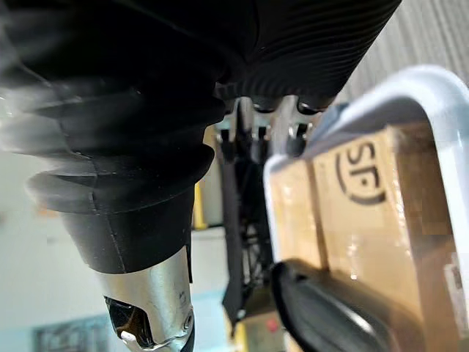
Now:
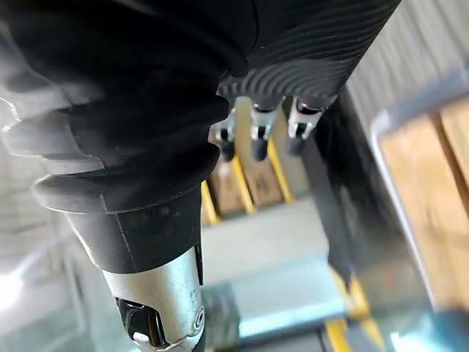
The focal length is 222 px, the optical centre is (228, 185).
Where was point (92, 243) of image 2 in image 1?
on the gripper
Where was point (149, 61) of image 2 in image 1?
on the gripper
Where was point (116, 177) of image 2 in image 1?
on the gripper
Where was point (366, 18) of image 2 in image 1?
on the gripper
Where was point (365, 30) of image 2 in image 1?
on the gripper
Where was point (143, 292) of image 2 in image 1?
on the gripper
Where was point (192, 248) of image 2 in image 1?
on the gripper
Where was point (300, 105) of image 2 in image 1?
on the gripper
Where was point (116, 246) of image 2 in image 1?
on the gripper
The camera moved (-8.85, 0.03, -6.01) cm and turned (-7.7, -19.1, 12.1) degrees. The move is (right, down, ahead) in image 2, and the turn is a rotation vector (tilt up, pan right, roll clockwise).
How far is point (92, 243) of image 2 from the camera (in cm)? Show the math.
Same point in image 1: it moves with the camera, so can't triangulate
Estimated depth: about 7.9 cm
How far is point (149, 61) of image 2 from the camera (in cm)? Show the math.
Same point in image 1: it moves with the camera, so can't triangulate
Estimated depth: about 4.5 cm
